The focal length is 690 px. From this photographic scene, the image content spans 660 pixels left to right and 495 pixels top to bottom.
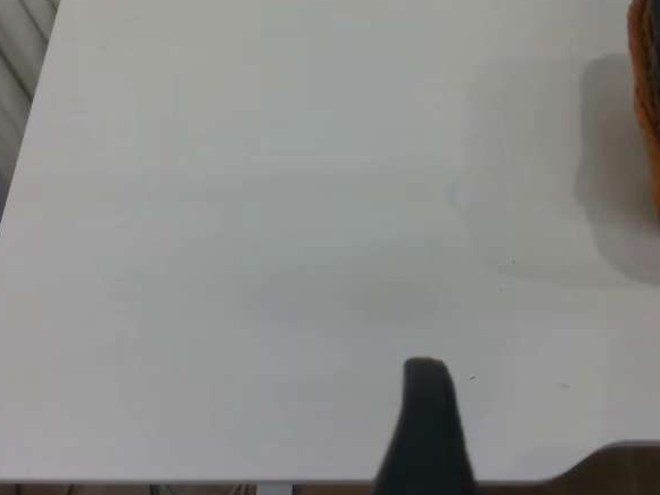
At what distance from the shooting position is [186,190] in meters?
0.544

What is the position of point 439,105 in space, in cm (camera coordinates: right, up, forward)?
(9.0, 11.6, 56.8)

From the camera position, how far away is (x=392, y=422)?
0.443 meters

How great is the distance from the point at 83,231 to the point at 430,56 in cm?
31.6

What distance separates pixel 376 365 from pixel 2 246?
0.962ft

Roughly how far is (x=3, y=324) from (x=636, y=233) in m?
0.455

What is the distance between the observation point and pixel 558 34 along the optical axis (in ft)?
1.953

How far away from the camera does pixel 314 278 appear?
50.1 centimetres

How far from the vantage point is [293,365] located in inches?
18.42

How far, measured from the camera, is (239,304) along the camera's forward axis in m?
0.494

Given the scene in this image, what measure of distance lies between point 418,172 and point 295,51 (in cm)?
16.1

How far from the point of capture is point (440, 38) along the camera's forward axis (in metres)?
0.601

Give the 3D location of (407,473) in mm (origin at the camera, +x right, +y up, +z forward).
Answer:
(10, -29, 89)

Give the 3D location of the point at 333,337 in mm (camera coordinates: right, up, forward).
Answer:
(3, -62, 477)

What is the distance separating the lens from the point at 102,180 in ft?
1.810

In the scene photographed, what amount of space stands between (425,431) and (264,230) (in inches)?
16.97

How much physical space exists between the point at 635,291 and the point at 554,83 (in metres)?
0.190

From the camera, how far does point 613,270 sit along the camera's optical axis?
0.491 m
